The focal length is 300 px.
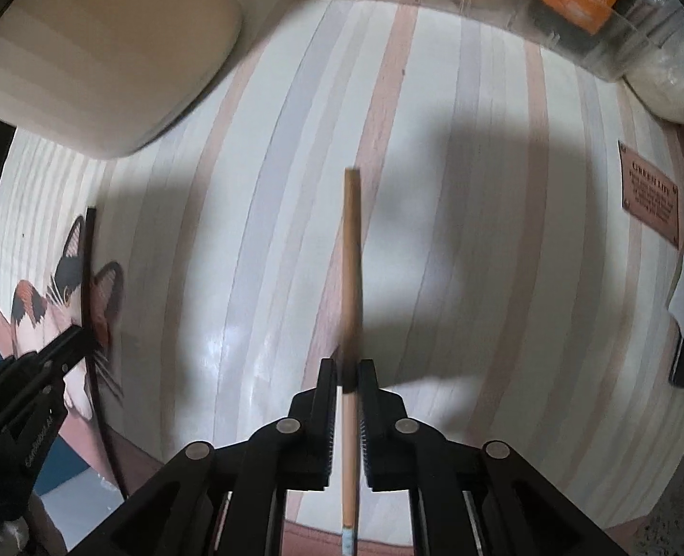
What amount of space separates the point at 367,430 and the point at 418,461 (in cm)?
1.8

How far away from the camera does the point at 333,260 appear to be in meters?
0.129

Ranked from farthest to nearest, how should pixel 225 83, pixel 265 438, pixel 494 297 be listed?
pixel 225 83 > pixel 494 297 > pixel 265 438

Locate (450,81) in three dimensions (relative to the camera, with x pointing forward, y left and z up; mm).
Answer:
(122, -55, 103)

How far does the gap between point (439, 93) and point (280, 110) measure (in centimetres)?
8.1

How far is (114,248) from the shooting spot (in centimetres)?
14.9

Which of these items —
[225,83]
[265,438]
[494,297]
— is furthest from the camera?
[225,83]

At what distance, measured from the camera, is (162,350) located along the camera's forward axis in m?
0.142

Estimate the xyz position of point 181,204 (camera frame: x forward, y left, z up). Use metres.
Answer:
(0.141, 0.087, 0.041)

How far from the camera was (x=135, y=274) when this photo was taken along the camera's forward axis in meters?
0.145

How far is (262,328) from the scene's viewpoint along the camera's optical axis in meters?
0.133

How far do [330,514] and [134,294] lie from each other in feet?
0.562

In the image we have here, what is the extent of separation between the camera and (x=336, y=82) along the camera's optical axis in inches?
5.11

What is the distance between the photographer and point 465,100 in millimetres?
121

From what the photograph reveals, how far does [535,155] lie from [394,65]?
0.086 metres

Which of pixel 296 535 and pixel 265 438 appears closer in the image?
pixel 265 438

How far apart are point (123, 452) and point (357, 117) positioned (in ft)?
0.901

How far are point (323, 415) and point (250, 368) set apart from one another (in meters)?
0.065

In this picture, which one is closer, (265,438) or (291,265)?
(265,438)

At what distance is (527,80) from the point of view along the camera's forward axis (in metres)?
0.115

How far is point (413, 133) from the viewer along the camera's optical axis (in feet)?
0.409

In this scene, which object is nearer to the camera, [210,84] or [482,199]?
[482,199]

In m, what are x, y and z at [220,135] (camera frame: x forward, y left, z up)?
(0.138, 0.066, 0.078)
